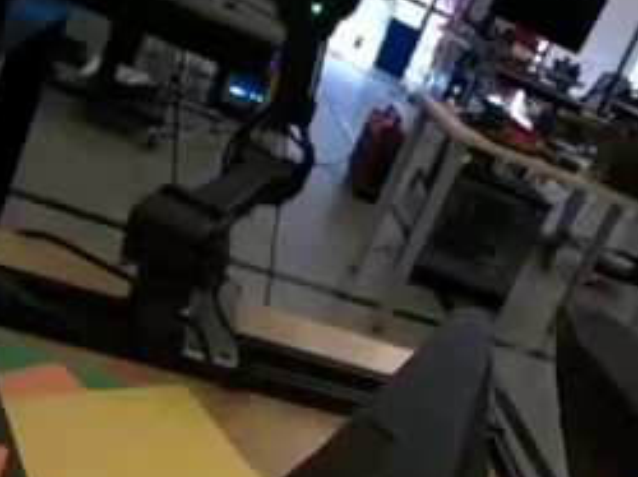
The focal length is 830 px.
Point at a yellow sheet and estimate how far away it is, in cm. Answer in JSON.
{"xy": [123, 450], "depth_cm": 62.8}
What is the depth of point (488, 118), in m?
3.323
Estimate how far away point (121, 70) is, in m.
3.774
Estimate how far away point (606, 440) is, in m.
0.080
